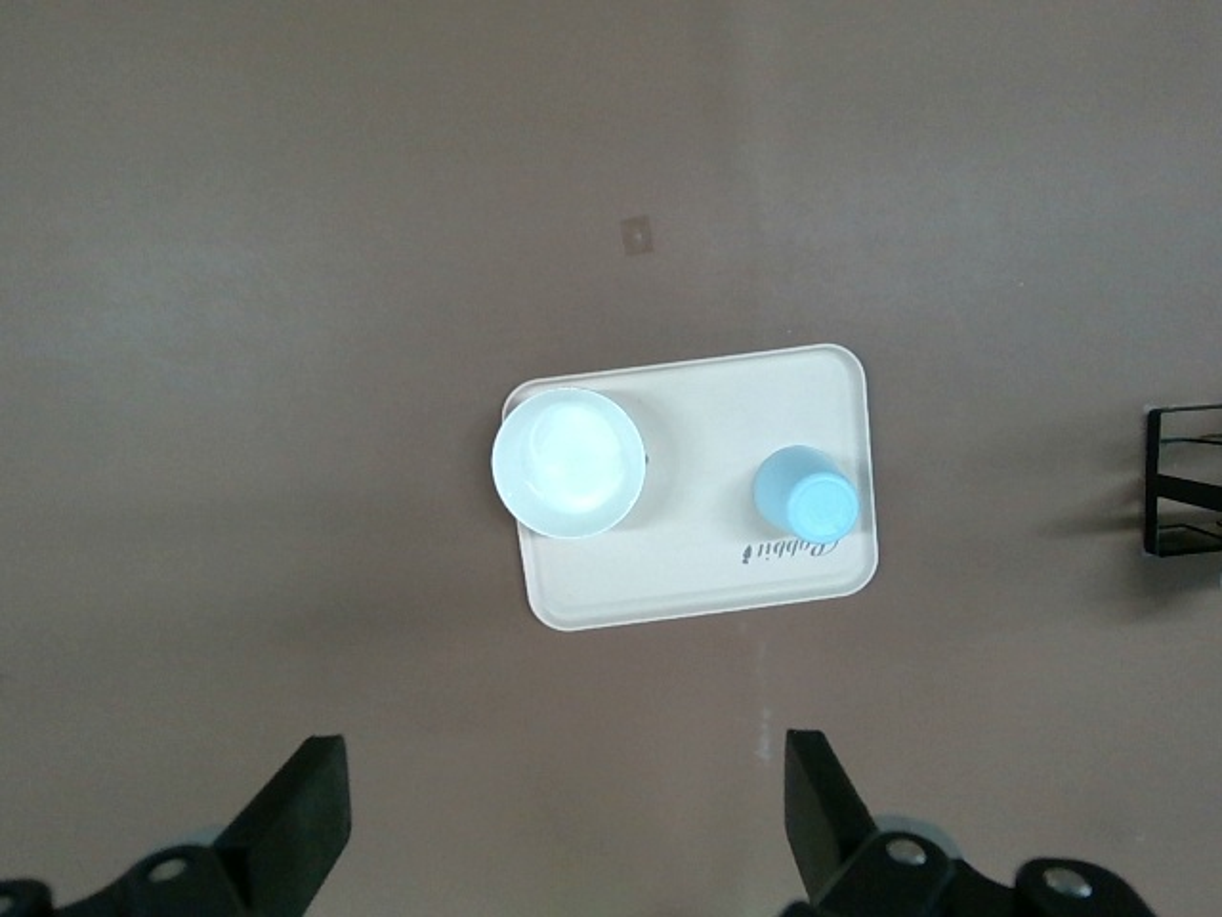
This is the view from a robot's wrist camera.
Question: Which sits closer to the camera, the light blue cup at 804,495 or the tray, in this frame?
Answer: the light blue cup

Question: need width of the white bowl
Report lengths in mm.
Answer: 118 mm

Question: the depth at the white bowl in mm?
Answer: 612 mm

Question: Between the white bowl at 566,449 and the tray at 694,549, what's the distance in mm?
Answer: 143 mm

